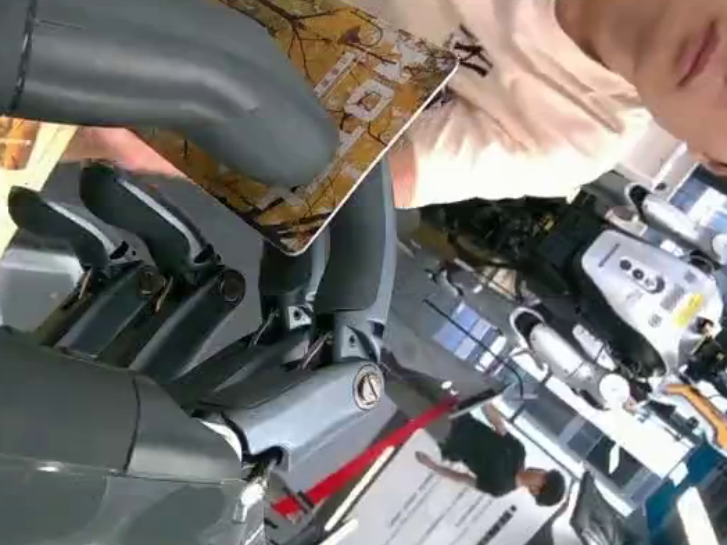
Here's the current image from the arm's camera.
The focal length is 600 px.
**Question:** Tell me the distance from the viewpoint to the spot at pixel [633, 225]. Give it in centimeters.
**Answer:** 191.7

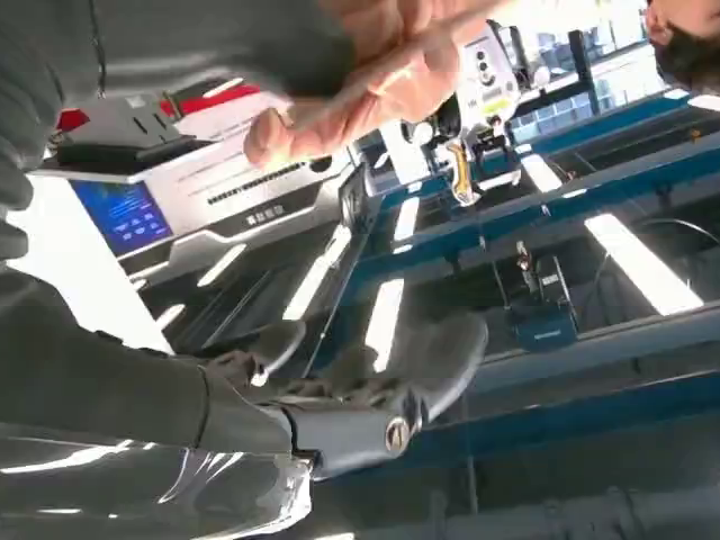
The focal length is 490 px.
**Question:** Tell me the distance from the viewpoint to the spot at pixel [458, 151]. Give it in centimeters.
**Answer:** 206.1

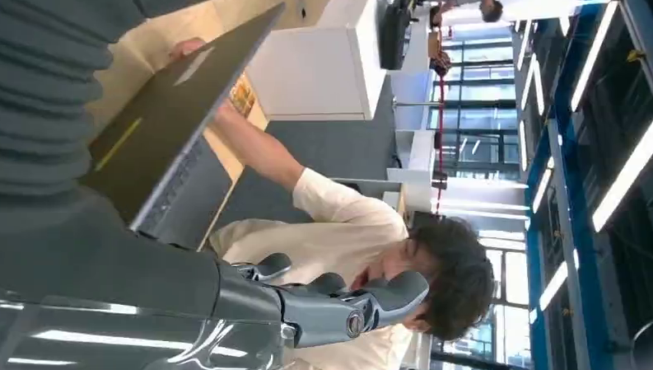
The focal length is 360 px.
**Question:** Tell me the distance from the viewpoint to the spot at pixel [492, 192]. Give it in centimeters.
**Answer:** 516.3

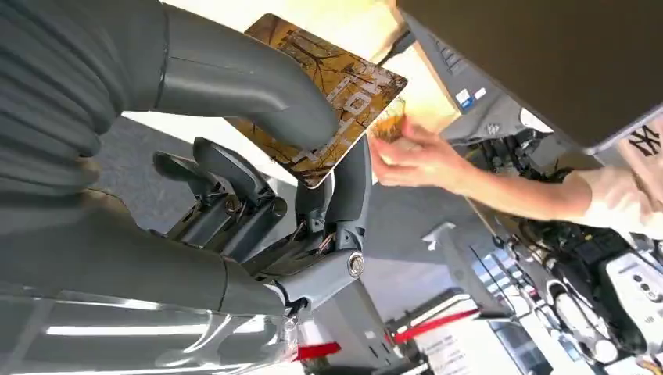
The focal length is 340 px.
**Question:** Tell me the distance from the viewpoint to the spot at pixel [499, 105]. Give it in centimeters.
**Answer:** 90.4

